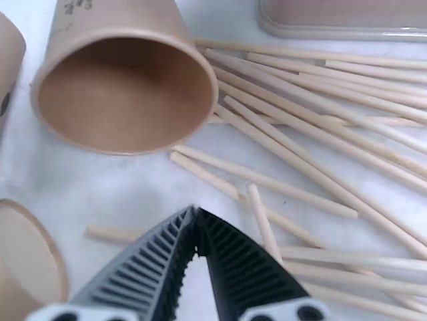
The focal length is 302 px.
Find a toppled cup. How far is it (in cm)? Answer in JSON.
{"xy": [127, 94], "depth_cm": 15.3}
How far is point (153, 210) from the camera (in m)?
0.147
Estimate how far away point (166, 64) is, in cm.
15.2
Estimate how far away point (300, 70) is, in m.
0.161
